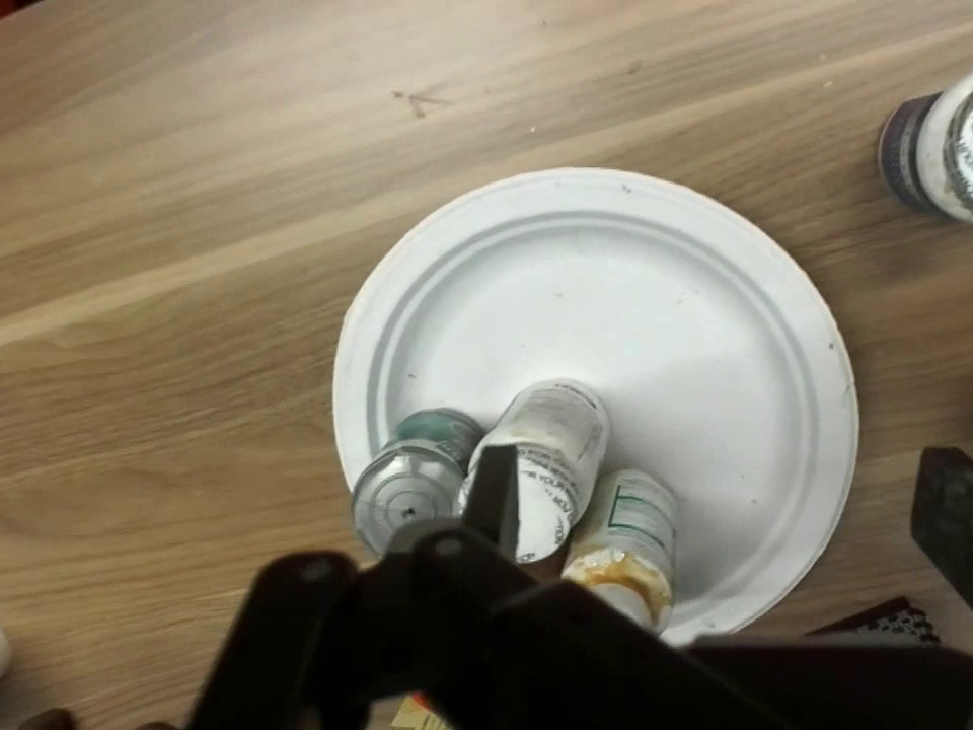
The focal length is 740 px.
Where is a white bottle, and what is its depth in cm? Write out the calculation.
Pixel: (555, 427)
Opposite edges: (490, 432), (590, 499)
Apparent size = √((590 - 490)² + (499 - 432)²) = 120 px
True size ≈ 4.3 cm
Distance = focal length × true size / apparent size = 740 × 4.3 / 120 = 26.5 cm
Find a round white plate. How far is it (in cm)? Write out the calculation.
Pixel: (582, 275)
Opposite edges: (377, 267), (846, 496)
Apparent size = √((846 - 377)² + (496 - 267)²) = 522 px
True size ≈ 21.0 cm
Distance = focal length × true size / apparent size = 740 × 21.0 / 522 = 29.8 cm
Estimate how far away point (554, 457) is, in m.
0.256
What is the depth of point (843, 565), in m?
0.327
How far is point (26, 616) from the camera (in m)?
0.412
